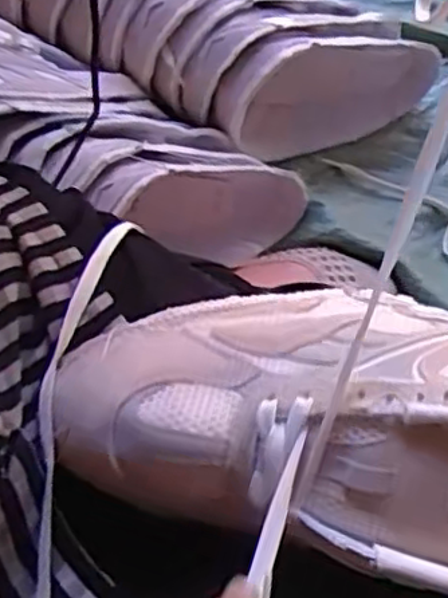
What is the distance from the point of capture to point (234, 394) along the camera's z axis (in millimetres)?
367

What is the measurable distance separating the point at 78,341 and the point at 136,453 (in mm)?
80

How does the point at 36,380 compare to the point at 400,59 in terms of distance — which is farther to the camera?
the point at 400,59

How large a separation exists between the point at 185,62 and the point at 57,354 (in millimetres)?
453

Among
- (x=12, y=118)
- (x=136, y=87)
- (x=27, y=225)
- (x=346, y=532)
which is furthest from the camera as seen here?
(x=136, y=87)

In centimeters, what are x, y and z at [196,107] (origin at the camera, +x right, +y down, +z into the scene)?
(-2.7, -19.2, 80.3)

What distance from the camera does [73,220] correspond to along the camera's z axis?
45.6 centimetres

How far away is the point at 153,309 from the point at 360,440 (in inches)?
5.22

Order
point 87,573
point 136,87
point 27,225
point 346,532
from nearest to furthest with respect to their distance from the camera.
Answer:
point 346,532 → point 87,573 → point 27,225 → point 136,87

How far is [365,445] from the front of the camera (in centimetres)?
34.0

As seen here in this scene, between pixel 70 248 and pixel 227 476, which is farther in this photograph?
pixel 70 248

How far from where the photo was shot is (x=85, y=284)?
432 millimetres

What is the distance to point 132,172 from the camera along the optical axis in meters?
0.710

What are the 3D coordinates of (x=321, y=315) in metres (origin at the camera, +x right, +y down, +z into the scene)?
(0.049, 0.008, 0.406)

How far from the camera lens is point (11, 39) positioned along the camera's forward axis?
0.779m

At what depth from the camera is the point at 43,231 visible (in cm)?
44.0

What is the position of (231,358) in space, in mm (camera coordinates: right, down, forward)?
(4, 28, 381)

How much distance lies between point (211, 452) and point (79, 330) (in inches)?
4.19

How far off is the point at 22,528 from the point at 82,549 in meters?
0.034

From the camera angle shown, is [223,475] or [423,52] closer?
[223,475]

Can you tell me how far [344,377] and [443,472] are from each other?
59mm

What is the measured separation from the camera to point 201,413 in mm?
362

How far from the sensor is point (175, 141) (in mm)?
758
